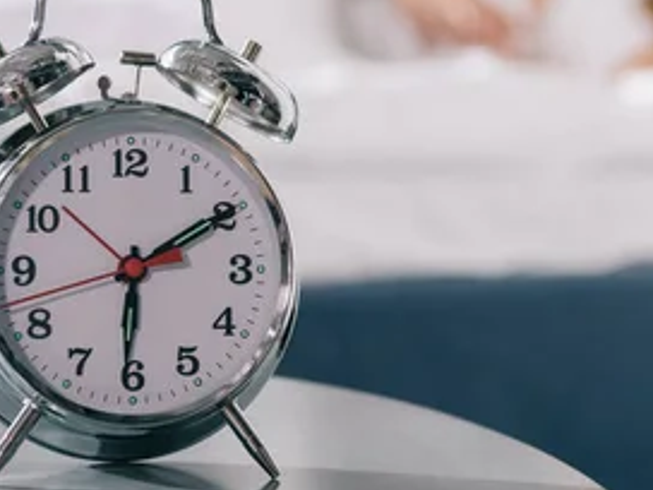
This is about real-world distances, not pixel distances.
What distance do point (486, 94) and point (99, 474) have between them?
94 cm

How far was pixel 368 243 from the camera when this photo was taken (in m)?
1.65

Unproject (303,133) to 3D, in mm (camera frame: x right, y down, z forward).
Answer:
(-19, -93, 1675)

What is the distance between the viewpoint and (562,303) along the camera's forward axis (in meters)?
1.70

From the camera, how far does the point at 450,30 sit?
2388 mm

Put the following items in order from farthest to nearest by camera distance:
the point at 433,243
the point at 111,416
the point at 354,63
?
the point at 354,63 → the point at 433,243 → the point at 111,416

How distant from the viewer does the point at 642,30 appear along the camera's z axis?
90.9 inches

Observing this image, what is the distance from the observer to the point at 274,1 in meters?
2.39

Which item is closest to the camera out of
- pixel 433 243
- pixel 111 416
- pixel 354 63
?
pixel 111 416

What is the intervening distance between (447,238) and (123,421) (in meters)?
0.84

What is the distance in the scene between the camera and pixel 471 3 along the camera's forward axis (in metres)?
2.41

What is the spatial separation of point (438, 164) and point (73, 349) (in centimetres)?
89

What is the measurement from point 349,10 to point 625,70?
1.20ft

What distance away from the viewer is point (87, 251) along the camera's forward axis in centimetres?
90

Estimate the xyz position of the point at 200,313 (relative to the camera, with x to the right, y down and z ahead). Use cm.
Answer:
(-6, 3, 91)

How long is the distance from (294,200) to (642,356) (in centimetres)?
33

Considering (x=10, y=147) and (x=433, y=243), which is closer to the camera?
(x=10, y=147)

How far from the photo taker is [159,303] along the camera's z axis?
902 mm

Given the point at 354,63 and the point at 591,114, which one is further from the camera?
the point at 354,63

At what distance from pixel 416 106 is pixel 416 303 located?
0.20 m

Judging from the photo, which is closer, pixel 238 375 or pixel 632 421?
pixel 238 375

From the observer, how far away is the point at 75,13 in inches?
84.1

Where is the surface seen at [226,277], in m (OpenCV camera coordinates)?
(-0.05, 0.01, 0.91)
